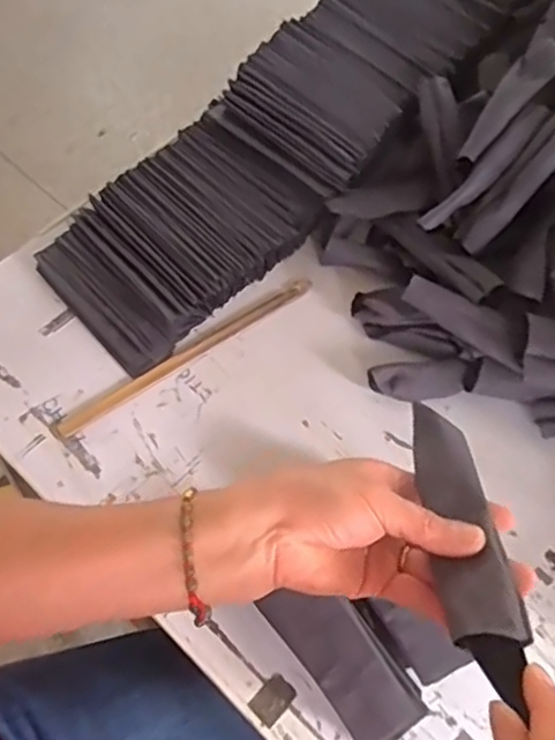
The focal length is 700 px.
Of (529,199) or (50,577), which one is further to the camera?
(529,199)

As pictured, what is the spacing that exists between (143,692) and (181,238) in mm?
384

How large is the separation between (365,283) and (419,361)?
0.089 metres

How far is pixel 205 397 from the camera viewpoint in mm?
612

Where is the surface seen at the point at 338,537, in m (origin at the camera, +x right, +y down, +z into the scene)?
(0.030, 0.088, 0.378)

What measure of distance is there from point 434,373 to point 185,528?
0.331m

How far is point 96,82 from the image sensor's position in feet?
6.554

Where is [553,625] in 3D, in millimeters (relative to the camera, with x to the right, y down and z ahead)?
(206, 195, 575)

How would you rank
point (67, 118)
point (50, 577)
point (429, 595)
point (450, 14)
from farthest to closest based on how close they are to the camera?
point (67, 118) → point (450, 14) → point (429, 595) → point (50, 577)

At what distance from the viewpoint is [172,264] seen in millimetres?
609

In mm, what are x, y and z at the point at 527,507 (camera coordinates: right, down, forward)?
(203, 113, 618)

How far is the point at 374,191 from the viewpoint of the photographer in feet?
2.226

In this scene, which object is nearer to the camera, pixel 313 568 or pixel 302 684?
pixel 313 568

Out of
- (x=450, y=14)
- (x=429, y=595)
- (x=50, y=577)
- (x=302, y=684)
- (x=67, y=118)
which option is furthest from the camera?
(x=67, y=118)

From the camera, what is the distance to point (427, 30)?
28.01 inches

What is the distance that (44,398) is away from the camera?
0.587m

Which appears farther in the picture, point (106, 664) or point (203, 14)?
point (203, 14)

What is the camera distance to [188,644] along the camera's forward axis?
1.711 ft

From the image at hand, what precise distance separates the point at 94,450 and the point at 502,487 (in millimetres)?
345

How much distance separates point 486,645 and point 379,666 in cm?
15.2

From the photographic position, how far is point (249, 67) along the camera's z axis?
668 mm

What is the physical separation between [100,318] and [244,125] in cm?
24.0

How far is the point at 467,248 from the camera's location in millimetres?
644
